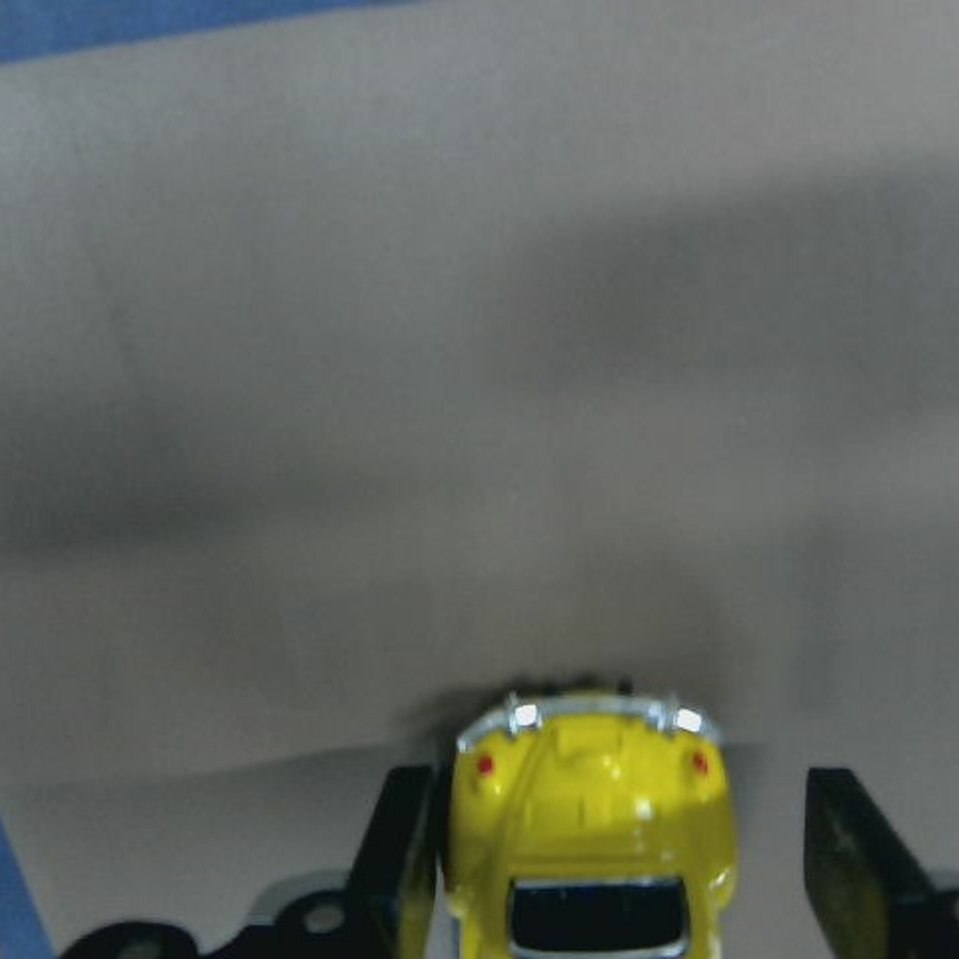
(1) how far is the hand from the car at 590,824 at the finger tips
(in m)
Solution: Approximately 0.017 m.
